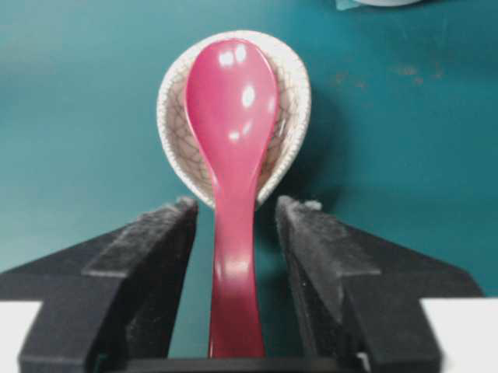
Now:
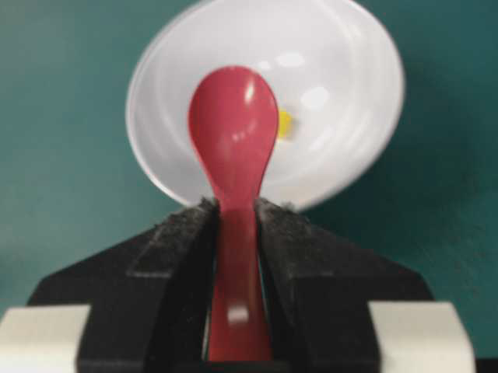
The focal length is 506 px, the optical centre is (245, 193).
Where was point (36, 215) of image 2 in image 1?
[79, 29]
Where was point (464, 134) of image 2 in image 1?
out of view
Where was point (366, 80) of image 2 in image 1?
out of view
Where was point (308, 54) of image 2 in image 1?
out of view
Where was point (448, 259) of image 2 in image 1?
out of view
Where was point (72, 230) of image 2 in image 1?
[124, 43]
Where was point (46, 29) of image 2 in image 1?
out of view
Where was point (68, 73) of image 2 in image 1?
out of view
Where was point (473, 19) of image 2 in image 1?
out of view
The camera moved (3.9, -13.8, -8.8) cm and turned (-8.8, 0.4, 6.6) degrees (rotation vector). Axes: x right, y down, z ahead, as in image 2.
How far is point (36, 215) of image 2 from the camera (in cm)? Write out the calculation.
Same point in image 1: (79, 29)
Lens distortion: small
With the camera's turn undone = (79, 29) rotated by (8.8, -0.4, -6.6) degrees = (41, -40)
Disparity in y = -40 - 215 = -255 px
Pixels from centre = -40 - 193 = -233 px
Depth = (focal length * move down - pixels from centre * move ahead) / disparity = (506 * (-13.8) - (-233) * (-8.8)) / (-255) = (-6982.8 - 2050.4) / (-255) = -9033.2 / (-255) = 35.4 cm
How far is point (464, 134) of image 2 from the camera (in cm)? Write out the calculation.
Same point in image 1: out of view, so can't triangulate
Depth: about 31.8 cm
